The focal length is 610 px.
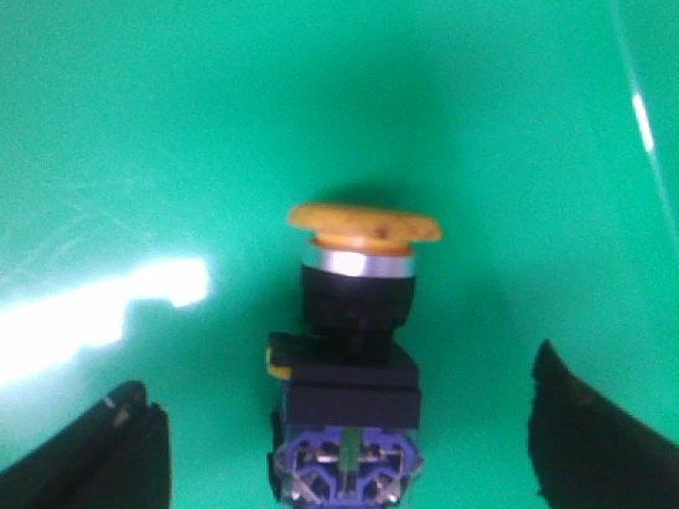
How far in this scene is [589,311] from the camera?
179mm

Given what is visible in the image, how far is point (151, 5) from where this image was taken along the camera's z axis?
156mm

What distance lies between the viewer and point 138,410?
102mm

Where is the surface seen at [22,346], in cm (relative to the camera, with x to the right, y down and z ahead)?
(-8.2, 2.4, 15.8)

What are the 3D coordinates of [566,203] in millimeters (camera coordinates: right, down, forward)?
(65, -15, 176)

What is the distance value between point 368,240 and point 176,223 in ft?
0.187

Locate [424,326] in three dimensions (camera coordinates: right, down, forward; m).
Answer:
(0.024, 0.020, 0.172)

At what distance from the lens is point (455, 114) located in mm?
170

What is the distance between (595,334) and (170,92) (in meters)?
0.137

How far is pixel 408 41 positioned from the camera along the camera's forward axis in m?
0.166

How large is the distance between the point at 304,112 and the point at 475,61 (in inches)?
1.95

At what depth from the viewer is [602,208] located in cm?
17.8

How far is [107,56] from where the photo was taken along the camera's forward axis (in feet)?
0.512

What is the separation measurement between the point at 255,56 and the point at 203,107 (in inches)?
0.75

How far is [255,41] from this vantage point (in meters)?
0.161

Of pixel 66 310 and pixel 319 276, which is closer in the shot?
pixel 319 276

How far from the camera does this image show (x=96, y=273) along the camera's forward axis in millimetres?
160

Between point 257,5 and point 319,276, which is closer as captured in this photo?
point 319,276

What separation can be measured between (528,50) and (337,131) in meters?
0.058

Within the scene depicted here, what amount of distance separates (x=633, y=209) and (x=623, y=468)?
0.372 ft
